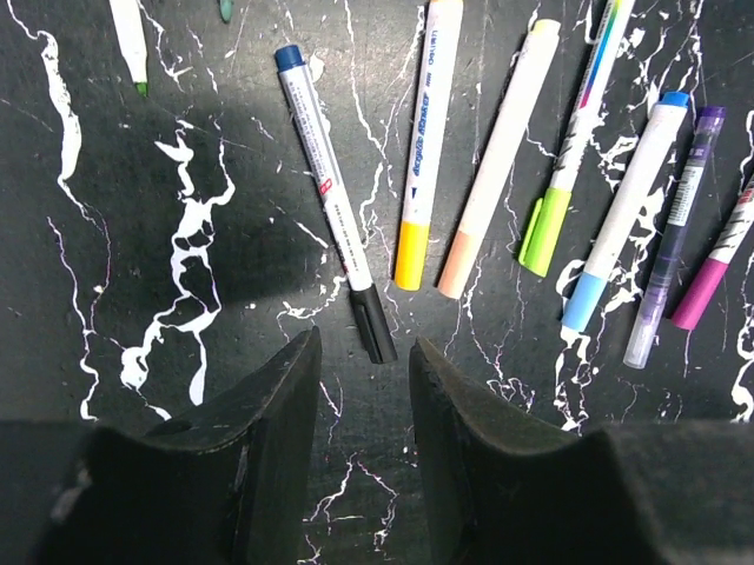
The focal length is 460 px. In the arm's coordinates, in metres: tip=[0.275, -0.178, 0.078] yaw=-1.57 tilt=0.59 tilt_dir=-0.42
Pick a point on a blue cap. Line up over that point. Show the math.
Blue cap: at (590, 287)
Spot straight below the gripper: (327, 281)
Error right in the image ≈ 0.133 m
Error up in the image ≈ -0.012 m
Image right, in the arm's axes = (cos(yaw), sin(yaw)) = (cos(-1.57), sin(-1.57)) = (0.001, -1.000)
Image up, in the arm's axes = (-sin(yaw), cos(yaw)) = (1.000, 0.001)
Move = error right · image right + error up · image up = 0.133 · (0.001, -1.000) + (-0.012) · (1.000, 0.001) = (-0.012, -0.133) m
Target = tip + move = (0.275, -0.178) + (-0.012, -0.133) = (0.263, -0.311) m
Distance to move = √((-0.012)² + (-0.133)²) = 0.134 m
Already lined up (within 0.02 m)? 0.134 ≥ 0.02, so no
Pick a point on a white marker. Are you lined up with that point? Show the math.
White marker: at (668, 112)
Spot straight below the gripper: (327, 281)
Error right in the image ≈ 0.159 m
Error up in the image ≈ 0.073 m
Image right, in the arm's axes = (cos(yaw), sin(yaw)) = (cos(-1.57), sin(-1.57)) = (0.001, -1.000)
Image up, in the arm's axes = (-sin(yaw), cos(yaw)) = (1.000, 0.001)
Move = error right · image right + error up · image up = 0.159 · (0.001, -1.000) + 0.073 · (1.000, 0.001) = (0.073, -0.159) m
Target = tip + move = (0.275, -0.178) + (0.073, -0.159) = (0.348, -0.337) m
Distance to move = √(0.073² + (-0.159)²) = 0.175 m
Lined up (within 0.02 m)? 0.175 ≥ 0.02, so no
